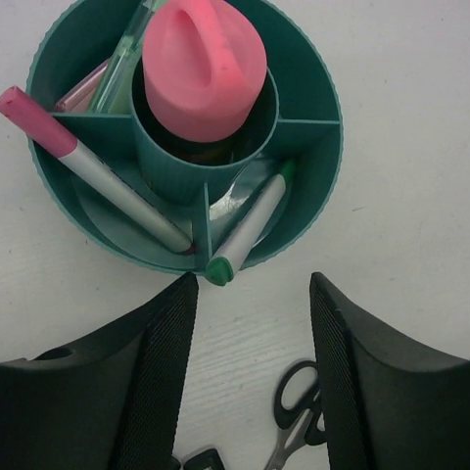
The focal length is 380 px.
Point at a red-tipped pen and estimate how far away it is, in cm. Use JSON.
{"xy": [98, 172], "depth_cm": 17.2}
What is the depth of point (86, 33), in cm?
18.2
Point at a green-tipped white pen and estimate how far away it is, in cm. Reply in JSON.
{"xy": [250, 221], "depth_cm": 18.5}
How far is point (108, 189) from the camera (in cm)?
17.6
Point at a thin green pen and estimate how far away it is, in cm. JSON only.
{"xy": [123, 55], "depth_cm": 17.7}
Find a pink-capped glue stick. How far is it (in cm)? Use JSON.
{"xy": [206, 64], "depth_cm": 11.9}
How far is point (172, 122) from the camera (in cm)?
13.8
